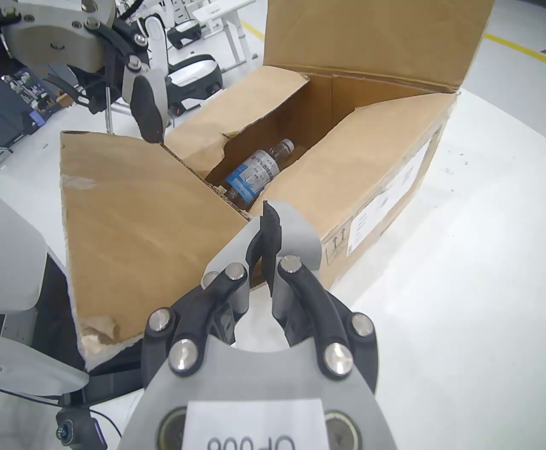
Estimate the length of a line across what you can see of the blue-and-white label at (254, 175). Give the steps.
Real size ≈ 8.6 cm
Edges: (237, 191), (273, 159)
Apparent size = √((273 − 237)² + (191 − 159)²) = 48 px
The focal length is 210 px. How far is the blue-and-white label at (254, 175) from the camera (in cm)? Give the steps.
Distance = focal length × real size / apparent size = 210 × 8.6 / 48 = 37.6 cm
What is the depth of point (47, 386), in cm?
37.9
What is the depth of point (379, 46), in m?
0.21
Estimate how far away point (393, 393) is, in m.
0.21
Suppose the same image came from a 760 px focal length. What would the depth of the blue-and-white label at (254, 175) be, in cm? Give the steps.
Distance = focal length × real size / apparent size = 760 × 8.6 / 48 = 136.2 cm
